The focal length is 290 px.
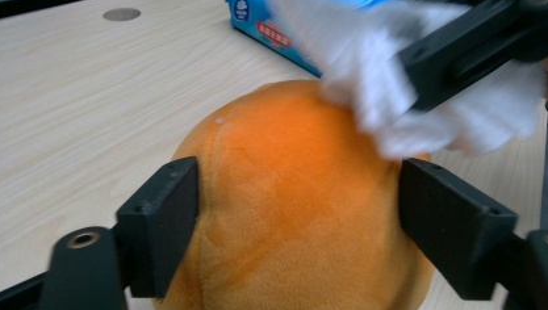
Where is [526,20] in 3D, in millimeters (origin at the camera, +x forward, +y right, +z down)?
(81, 72, -38)

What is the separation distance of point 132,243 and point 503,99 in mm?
125

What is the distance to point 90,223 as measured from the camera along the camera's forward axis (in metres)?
0.175

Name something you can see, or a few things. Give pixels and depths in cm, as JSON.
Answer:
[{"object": "orange plush", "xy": [291, 214], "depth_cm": 7.9}]

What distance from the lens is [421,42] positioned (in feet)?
0.271

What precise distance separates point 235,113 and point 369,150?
4.4 cm

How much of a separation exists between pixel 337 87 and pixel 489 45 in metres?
0.045

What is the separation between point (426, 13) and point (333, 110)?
40mm

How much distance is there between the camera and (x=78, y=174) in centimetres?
20.1

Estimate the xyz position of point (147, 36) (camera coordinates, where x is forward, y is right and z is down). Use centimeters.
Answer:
(35.1, -15.7, -14.8)

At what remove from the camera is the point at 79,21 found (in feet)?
1.204

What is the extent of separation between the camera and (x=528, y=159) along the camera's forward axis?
24.3cm

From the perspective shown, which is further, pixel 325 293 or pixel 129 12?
pixel 129 12

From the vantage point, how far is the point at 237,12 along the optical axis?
35.1 cm

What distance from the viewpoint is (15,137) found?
0.725 ft

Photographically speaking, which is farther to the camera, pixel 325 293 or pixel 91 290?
pixel 325 293

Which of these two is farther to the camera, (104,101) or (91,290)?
(104,101)

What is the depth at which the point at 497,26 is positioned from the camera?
0.267 ft
